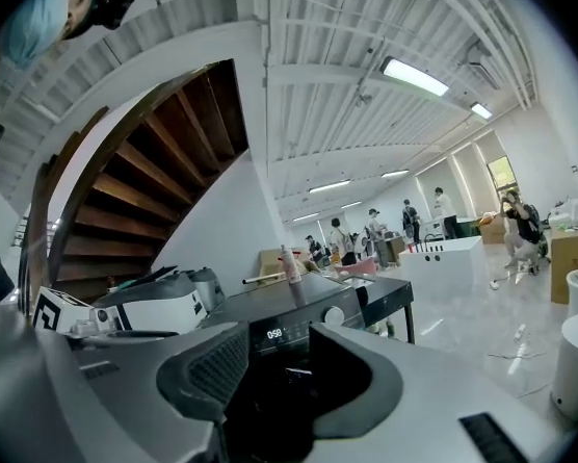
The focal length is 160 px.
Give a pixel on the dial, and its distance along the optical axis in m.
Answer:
[334, 316], 0.424 m

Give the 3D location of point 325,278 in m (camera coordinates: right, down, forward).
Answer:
(0.174, 0.216, 0.709)

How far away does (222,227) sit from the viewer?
1.836 m

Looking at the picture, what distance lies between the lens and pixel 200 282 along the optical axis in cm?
120.2

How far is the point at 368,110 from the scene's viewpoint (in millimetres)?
2008

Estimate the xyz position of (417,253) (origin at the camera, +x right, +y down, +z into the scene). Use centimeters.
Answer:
(226.9, 33.7, 237.7)

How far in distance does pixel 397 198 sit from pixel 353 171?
6.049 ft

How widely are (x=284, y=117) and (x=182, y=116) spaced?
4.179ft

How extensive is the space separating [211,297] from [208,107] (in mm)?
1697

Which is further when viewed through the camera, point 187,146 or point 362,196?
point 362,196

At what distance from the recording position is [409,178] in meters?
4.359

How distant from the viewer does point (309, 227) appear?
214.73 inches

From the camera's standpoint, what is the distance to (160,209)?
1359 millimetres

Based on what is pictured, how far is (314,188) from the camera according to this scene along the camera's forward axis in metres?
3.917

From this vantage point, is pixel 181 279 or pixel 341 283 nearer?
pixel 341 283

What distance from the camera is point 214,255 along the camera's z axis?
176.5 centimetres

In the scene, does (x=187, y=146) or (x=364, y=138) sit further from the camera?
(x=364, y=138)

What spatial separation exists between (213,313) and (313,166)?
3360 mm
